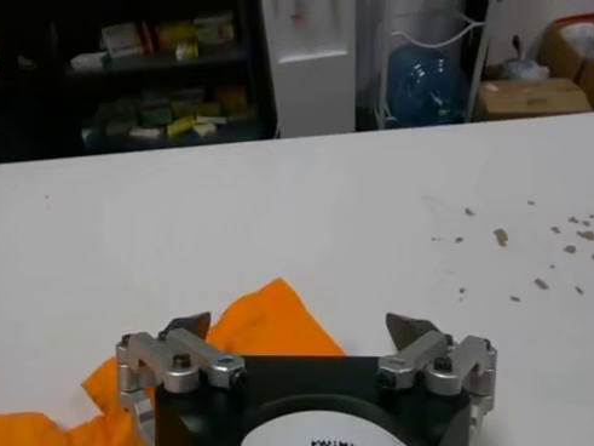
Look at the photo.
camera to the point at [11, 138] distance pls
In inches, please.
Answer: That's 40.5 in.
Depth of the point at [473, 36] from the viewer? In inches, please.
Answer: Maybe 55.7 in.
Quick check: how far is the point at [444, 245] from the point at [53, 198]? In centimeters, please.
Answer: roughly 35.3 cm
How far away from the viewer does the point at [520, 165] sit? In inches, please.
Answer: Roughly 13.3 in.
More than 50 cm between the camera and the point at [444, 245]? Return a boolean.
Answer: False
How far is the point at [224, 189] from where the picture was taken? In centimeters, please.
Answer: Looks like 35.4 cm.
